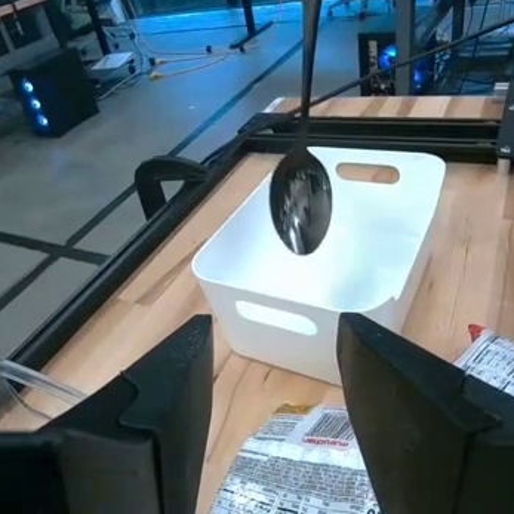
Measured at the fingertips, my distance to the metal spoon at <299, 193> is twenty centimetres.
